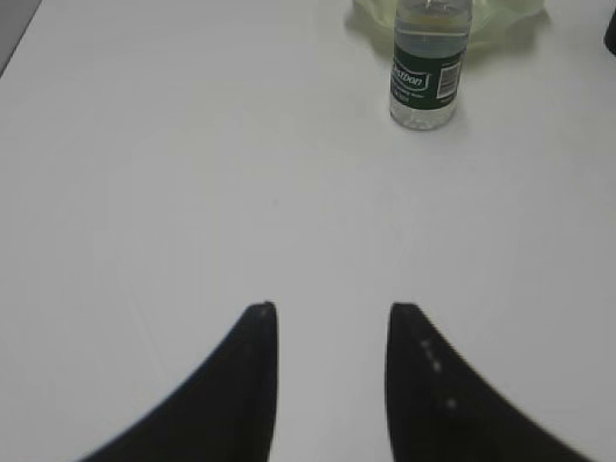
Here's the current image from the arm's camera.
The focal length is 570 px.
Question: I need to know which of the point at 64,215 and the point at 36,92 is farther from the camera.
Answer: the point at 36,92

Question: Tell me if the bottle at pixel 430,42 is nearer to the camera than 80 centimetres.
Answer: yes

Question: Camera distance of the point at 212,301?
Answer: ~39.8 centimetres

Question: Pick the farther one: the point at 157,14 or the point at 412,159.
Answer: the point at 157,14

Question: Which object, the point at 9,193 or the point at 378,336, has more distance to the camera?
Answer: the point at 9,193

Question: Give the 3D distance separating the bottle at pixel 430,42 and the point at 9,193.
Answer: ~35.2 centimetres

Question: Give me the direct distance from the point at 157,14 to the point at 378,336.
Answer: ~44.7 centimetres

